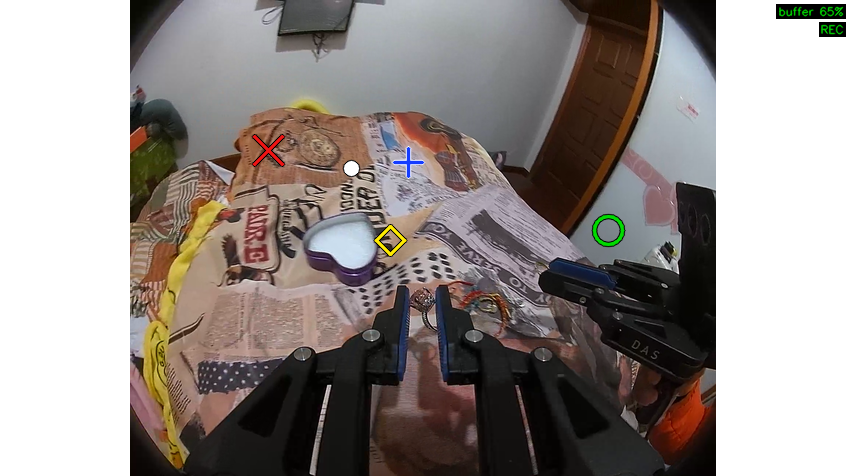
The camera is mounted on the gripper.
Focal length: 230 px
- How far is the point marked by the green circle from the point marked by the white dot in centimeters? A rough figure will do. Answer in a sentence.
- The point marked by the white dot lies at a distance from the point marked by the green circle of about 127 cm.
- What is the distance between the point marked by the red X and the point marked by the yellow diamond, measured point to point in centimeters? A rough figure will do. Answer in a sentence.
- Taking depth into account, the point marked by the red X and the point marked by the yellow diamond are 40 cm apart.
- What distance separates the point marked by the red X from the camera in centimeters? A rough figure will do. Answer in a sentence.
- The point marked by the red X has a depth from the camera of 42 cm.
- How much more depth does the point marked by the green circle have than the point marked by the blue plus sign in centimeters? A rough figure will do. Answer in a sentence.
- The extra depth of the point marked by the green circle over the point marked by the blue plus sign is 43 cm.
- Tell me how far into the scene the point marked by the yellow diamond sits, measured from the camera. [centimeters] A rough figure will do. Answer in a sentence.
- Looking through the camera, the point marked by the yellow diamond is about 32 cm away.
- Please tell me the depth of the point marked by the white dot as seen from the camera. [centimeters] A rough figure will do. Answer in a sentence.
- The point marked by the white dot has a depth from the camera of 55 cm.
